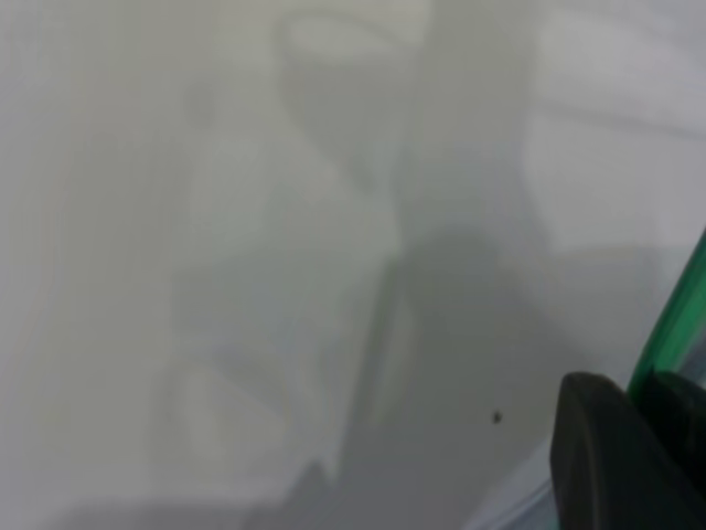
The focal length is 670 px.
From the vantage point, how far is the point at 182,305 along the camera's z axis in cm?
27.6

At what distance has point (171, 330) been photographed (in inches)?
10.65

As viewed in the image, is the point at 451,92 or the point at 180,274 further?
the point at 451,92

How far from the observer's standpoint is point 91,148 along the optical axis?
0.960 ft

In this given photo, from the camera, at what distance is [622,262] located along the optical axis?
0.336 m

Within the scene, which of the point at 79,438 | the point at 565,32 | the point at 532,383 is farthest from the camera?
the point at 565,32

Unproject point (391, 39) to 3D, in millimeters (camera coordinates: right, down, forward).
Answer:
(16, -122, 355)

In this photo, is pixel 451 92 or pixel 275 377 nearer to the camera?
pixel 275 377

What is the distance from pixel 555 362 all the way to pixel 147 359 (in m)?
0.176

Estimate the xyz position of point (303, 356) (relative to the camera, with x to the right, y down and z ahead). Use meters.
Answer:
(-0.023, 0.034, 0.280)

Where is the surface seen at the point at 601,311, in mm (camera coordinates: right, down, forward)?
(114, 18, 321)

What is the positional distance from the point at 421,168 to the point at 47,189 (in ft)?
0.547

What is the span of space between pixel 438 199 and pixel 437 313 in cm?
5.8

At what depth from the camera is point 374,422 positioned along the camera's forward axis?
0.276m

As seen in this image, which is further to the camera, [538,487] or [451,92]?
[451,92]

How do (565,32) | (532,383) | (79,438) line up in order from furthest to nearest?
(565,32) → (532,383) → (79,438)

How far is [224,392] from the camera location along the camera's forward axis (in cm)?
26.7

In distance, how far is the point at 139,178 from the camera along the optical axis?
0.960 ft

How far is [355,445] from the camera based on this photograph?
27.1 cm

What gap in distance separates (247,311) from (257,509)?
0.255 feet

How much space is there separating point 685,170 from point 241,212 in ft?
0.785

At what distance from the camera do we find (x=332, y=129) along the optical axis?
0.326m

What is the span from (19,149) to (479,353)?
214 millimetres
